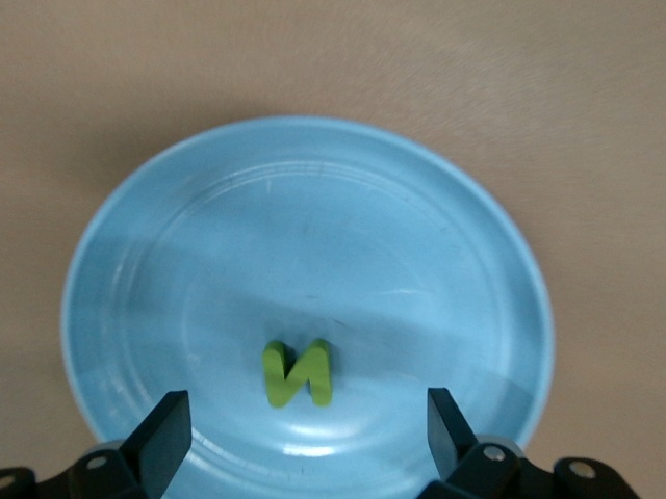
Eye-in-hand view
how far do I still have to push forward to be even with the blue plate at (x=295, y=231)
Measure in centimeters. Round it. 1 cm
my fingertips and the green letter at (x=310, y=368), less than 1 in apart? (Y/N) Y
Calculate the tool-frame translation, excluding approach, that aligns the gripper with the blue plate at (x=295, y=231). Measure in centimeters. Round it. 1 cm left and 7 cm up
